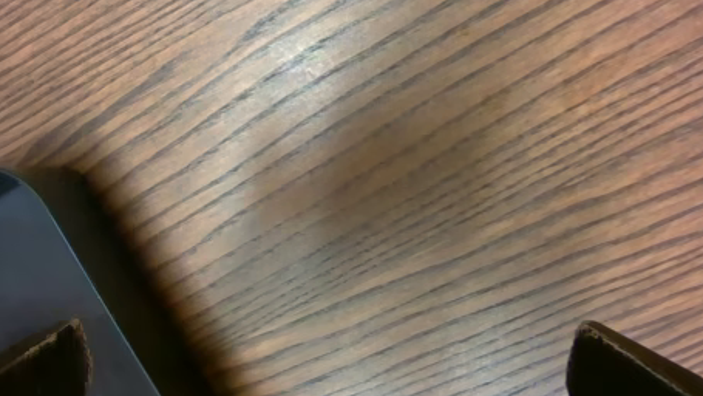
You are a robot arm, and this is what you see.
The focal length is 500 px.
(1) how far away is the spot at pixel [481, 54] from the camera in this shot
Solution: Roughly 7.6 inches.
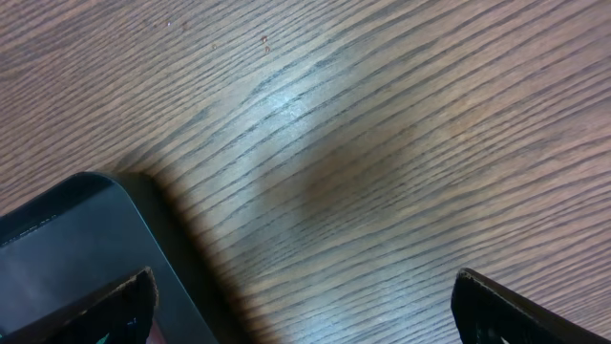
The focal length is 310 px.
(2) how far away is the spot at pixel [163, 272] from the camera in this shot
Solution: Roughly 8.6 inches.
